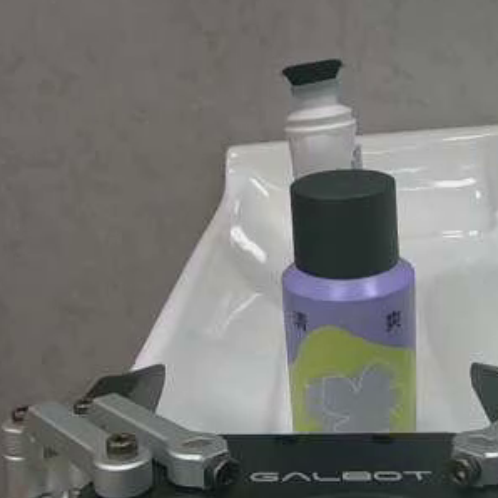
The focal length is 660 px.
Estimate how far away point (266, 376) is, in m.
0.294
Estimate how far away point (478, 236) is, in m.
0.495
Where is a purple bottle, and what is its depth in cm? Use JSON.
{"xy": [348, 301], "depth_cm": 19.7}
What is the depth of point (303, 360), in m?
0.210
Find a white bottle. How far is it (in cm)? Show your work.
Pixel: (320, 117)
Opposite edges: (286, 122), (351, 111)
Size in the image = √((351 − 286)² + (122 − 111)²) = 66 px
Physical size ≈ 3.5 cm
Distance = focal length × physical size ÷ size in the image = 660 × 3.5 ÷ 66 = 35.0 cm
